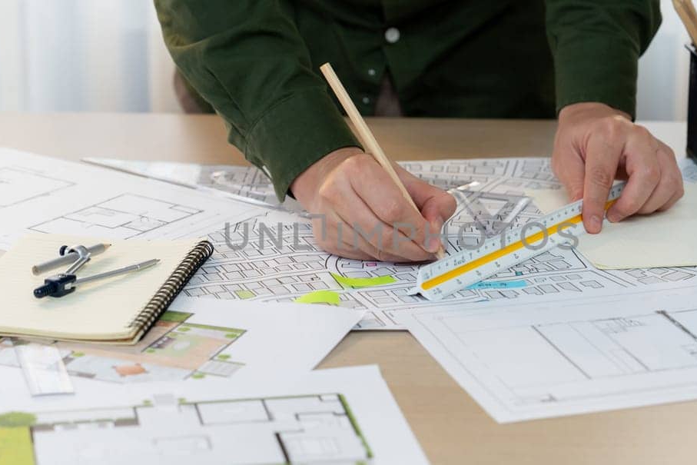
distance from the spiral notebook at x=82, y=305 to the wooden pencil at x=368, y=137 is roughly 24.3 cm
The depth at the spiral notebook is 106.8 cm.
The span of the drafting compass from edge to edge is 2.5 cm.
